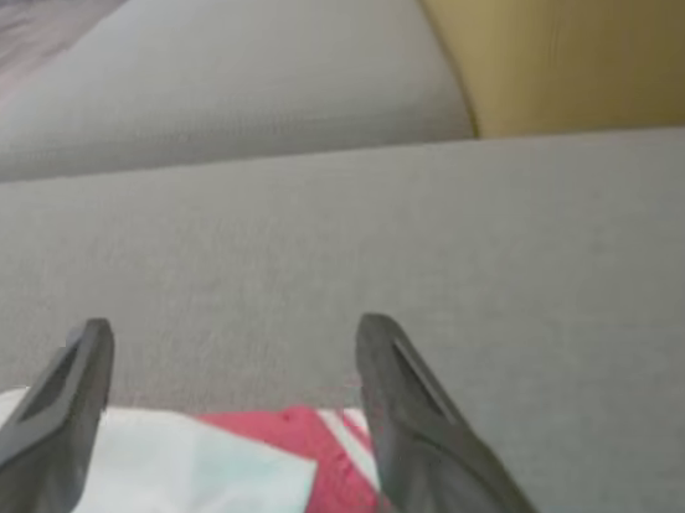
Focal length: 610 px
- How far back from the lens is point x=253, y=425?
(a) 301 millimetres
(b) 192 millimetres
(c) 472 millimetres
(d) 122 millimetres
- b
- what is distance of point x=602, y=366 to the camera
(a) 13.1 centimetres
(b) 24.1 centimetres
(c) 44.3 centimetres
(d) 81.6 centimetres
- b
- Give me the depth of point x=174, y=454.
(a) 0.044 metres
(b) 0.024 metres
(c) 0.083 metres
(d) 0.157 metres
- d
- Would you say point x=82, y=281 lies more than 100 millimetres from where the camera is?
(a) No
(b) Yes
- b
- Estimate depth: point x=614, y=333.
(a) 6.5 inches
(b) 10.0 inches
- b
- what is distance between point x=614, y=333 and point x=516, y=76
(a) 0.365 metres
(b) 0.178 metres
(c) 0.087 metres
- a
